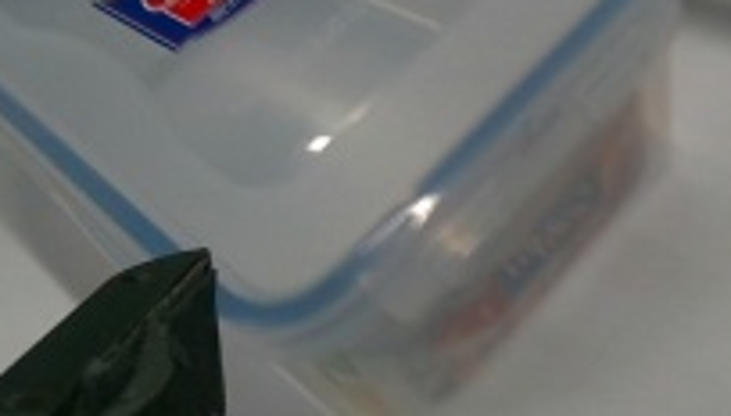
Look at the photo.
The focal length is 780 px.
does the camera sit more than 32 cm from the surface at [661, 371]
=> No
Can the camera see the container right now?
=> Yes
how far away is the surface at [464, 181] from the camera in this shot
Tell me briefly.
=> That's 13.2 cm.
